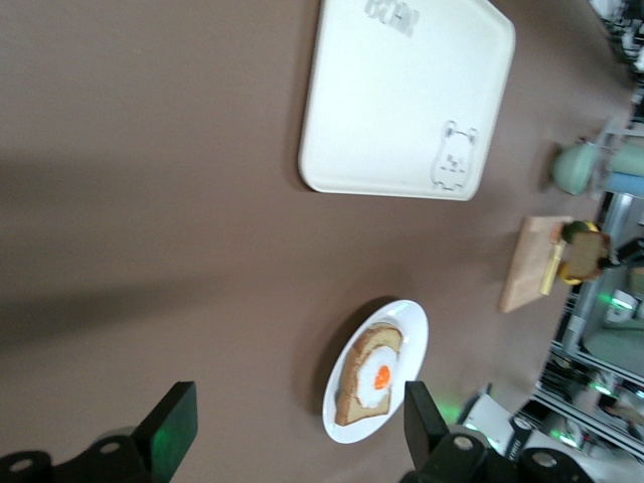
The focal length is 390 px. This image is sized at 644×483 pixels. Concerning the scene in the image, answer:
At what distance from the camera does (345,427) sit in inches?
21.25

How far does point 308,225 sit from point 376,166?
0.116 m

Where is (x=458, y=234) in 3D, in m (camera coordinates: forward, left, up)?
(0.668, -0.228, 0.019)

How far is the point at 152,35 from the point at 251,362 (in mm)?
312

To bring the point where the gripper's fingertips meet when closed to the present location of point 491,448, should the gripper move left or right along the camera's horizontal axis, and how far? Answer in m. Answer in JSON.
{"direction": "right", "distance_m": 0.059}

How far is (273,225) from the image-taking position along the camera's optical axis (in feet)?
1.257

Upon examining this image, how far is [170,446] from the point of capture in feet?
0.417

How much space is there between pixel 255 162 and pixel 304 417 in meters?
0.346

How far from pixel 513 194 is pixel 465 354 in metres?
0.365

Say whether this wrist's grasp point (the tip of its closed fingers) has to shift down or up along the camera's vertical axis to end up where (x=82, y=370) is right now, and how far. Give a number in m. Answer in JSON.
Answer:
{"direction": "down", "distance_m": 0.033}

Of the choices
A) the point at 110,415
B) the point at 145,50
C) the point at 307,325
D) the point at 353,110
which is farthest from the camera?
the point at 307,325

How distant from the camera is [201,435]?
398 mm

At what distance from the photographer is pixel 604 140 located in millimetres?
1105

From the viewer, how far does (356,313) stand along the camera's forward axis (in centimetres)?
52.8

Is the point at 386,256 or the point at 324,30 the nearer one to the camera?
the point at 324,30

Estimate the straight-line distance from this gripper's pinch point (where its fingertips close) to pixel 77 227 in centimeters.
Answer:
20.3

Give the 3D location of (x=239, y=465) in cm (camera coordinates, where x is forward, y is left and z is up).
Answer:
(45.4, 10.0, -25.7)

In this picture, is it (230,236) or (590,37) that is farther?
(590,37)

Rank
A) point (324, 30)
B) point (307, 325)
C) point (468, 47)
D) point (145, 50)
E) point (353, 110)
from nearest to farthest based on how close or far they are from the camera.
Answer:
point (145, 50)
point (324, 30)
point (353, 110)
point (307, 325)
point (468, 47)

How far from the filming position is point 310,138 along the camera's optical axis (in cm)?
37.9

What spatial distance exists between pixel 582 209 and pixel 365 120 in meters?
1.078

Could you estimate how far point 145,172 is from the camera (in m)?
0.286

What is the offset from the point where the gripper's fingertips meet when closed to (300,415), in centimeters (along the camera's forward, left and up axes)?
(34.4, 2.2, -15.9)

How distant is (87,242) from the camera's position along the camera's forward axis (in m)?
0.272

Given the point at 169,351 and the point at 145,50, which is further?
the point at 169,351

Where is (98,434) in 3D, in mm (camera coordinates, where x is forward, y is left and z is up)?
(318, 188, -155)

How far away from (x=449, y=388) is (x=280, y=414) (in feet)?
1.712
